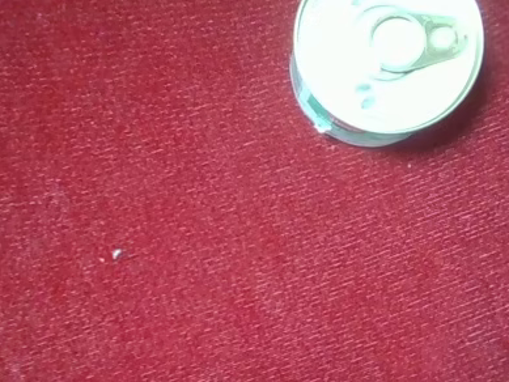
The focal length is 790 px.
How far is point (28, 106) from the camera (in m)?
0.301
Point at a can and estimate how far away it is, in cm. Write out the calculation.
Position in the image: (387, 30)
Opposite edges: (293, 45), (483, 45)
Apparent span = 483 − 293 = 190 px
Physical span ≈ 6.5 cm
Distance from the camera = focal length × physical span / apparent span = 790 × 6.5 / 190 = 27.0 cm
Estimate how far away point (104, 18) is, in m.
0.305
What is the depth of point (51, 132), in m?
0.301
